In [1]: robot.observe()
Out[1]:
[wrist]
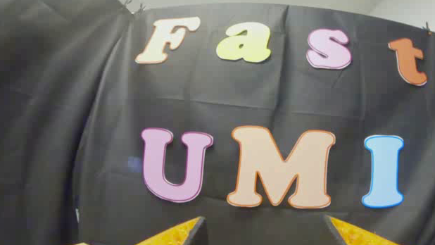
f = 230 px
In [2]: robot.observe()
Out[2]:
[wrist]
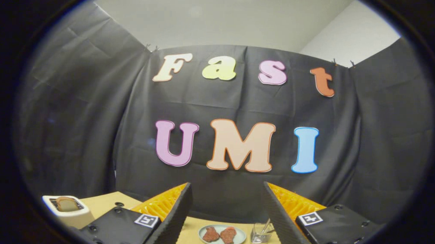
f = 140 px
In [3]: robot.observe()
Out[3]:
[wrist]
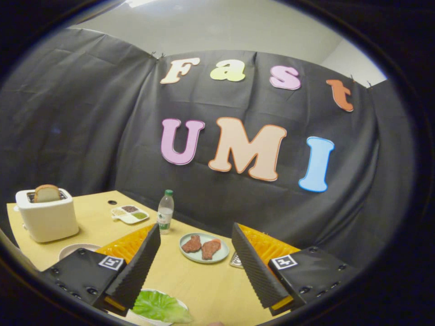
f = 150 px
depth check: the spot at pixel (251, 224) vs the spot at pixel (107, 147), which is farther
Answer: The spot at pixel (107, 147).
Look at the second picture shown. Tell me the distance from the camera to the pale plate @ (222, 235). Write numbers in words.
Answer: Forty centimetres.
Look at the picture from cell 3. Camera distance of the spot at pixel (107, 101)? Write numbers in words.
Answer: Seventy-seven centimetres.
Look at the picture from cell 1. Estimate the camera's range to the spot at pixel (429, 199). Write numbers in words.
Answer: Fifty-three centimetres.
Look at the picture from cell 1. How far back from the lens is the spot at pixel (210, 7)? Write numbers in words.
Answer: One hundred five centimetres.
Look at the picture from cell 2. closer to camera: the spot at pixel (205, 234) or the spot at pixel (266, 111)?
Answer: The spot at pixel (205, 234).
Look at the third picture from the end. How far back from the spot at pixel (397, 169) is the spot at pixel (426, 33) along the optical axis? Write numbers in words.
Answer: Eleven centimetres.
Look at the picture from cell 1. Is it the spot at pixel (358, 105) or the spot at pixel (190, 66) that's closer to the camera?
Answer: The spot at pixel (358, 105).
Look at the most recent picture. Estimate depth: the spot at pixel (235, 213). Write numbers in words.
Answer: Seventy-two centimetres.
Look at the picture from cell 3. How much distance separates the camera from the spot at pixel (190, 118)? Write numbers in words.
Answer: Eighty centimetres.
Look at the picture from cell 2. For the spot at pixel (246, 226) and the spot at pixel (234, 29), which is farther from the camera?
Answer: The spot at pixel (234, 29).
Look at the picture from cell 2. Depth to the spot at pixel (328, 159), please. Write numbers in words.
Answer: Sixty-one centimetres.
